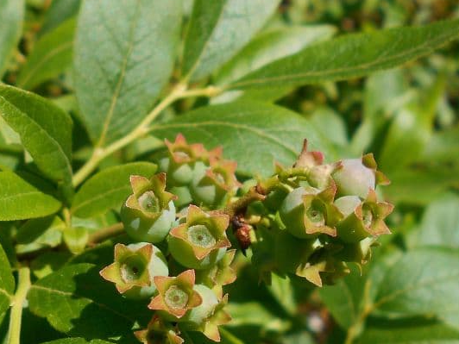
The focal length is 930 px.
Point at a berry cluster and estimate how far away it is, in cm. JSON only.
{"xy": [258, 220], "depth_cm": 14.1}
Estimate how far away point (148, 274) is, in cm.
13.2
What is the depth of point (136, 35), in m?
0.168
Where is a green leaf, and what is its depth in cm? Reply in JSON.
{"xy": [356, 55], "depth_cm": 16.0}
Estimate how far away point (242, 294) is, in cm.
20.9
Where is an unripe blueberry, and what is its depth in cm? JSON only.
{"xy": [135, 270], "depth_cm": 13.4}
